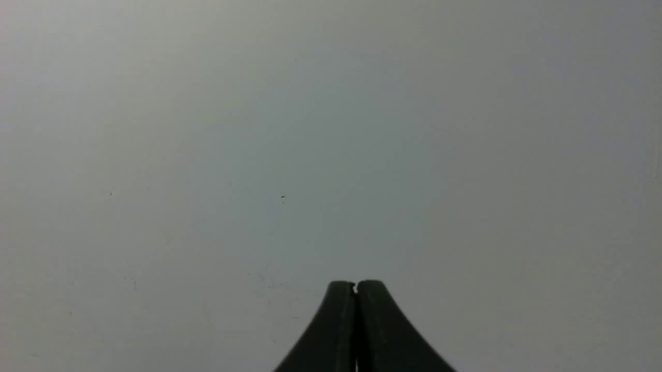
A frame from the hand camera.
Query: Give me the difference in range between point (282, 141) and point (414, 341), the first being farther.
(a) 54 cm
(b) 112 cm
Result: a
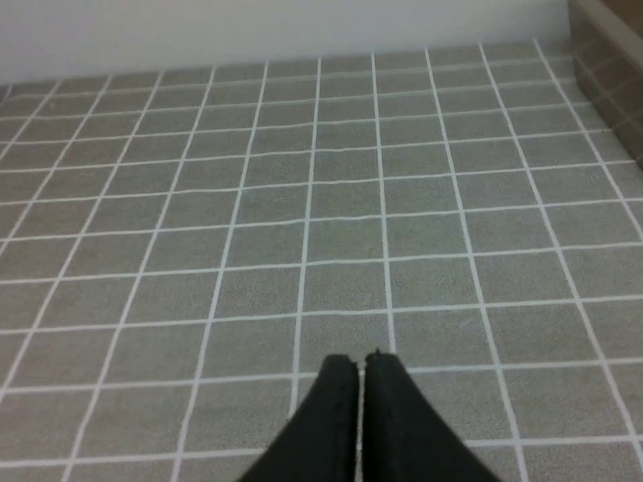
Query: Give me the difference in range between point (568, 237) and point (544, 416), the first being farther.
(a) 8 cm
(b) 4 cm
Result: a
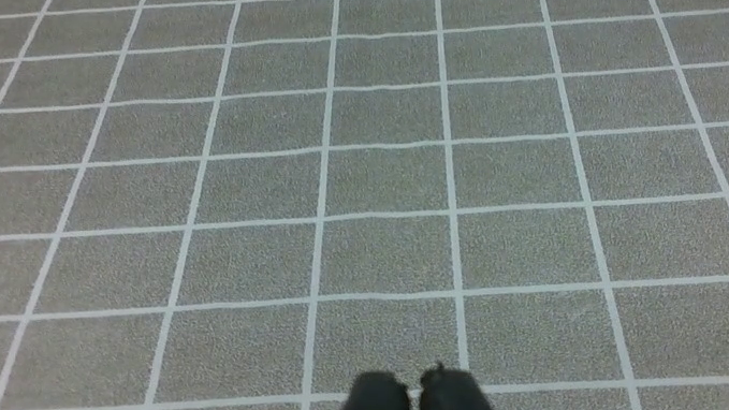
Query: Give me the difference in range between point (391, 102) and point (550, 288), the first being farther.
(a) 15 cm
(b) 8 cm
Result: b
